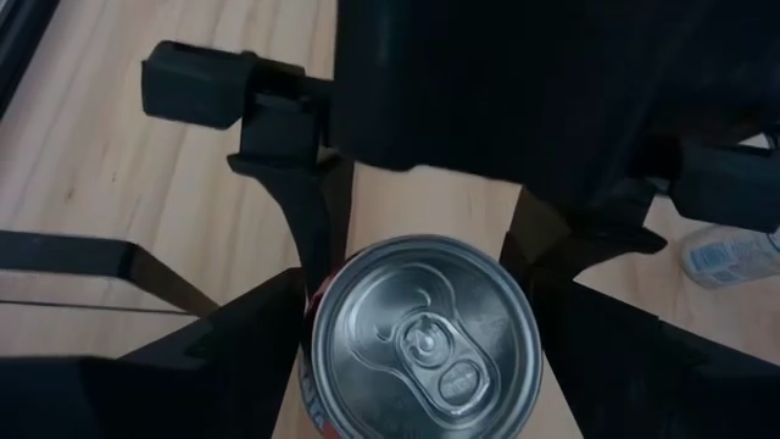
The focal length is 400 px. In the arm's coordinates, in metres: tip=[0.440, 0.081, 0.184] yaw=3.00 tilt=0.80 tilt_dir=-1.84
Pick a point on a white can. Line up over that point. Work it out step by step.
White can: at (729, 255)
Where the gripper would land: (428, 291)
Error right in the image: about 0.284 m
Error up in the image: about 0.083 m
Image right, in the arm's axes = (cos(yaw), sin(yaw)) = (cos(3.00), sin(3.00)) = (-0.990, 0.141)
Image up, in the arm's axes = (-sin(yaw), cos(yaw)) = (-0.141, -0.990)
Move = error right * image right + error up * image up = 0.284 * (-0.990, 0.141) + 0.083 * (-0.141, -0.990) = (-0.293, -0.042) m
New position = tip + move = (0.440, 0.081) + (-0.293, -0.042) = (0.147, 0.039) m
Distance to move = sqrt((-0.293)^2 + (-0.042)^2) = 0.296 m
Already lined up (within 0.02 m)? 0.296 >= 0.02, so no
